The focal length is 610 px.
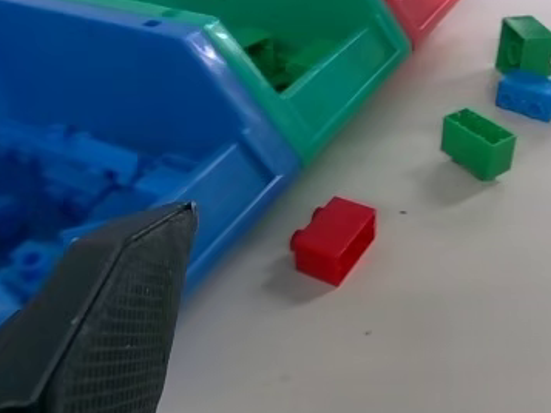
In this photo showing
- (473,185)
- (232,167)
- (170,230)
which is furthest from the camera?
(473,185)

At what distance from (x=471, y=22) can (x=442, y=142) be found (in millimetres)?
164

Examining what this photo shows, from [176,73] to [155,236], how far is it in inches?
6.25

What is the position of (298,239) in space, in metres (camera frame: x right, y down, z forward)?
(0.009, 0.012, 0.232)

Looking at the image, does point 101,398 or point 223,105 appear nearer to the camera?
point 101,398

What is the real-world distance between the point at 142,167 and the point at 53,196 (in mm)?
43

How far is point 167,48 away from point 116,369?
0.577 ft

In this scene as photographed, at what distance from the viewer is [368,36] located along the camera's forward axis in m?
0.302

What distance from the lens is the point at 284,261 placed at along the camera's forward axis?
24.4 cm

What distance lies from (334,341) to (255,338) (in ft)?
0.090

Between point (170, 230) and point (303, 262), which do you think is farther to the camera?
point (303, 262)

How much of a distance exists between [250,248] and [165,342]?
16.1 cm

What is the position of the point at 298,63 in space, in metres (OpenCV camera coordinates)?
(0.012, -0.072, 0.307)

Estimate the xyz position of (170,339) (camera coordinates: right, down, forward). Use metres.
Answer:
(-0.015, 0.020, 0.094)

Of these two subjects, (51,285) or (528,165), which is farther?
(528,165)

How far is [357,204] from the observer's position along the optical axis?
0.802 feet

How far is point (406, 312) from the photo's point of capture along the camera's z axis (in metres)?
0.217

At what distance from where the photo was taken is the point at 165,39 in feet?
0.747

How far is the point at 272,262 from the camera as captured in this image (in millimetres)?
243

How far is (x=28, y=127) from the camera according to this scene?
0.297 m

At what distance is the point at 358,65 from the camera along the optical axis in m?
0.290

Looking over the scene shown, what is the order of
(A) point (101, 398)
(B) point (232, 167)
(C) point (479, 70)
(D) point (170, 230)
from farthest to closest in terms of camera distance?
(C) point (479, 70), (B) point (232, 167), (D) point (170, 230), (A) point (101, 398)

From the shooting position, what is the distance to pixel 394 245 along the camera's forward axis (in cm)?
24.5
